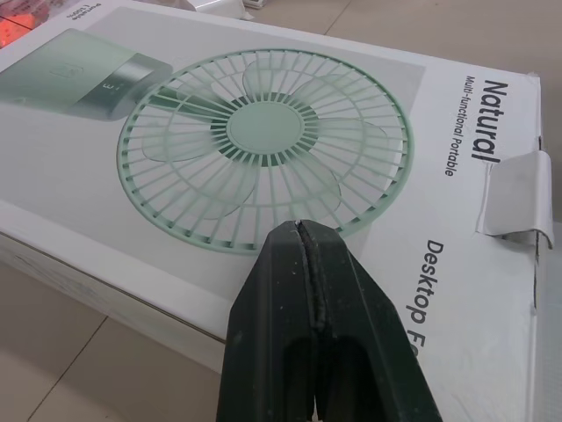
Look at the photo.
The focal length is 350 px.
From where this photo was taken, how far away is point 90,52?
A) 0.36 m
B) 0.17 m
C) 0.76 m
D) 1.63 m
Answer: B
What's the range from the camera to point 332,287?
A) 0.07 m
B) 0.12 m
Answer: A
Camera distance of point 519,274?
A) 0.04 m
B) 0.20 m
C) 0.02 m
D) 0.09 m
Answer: D
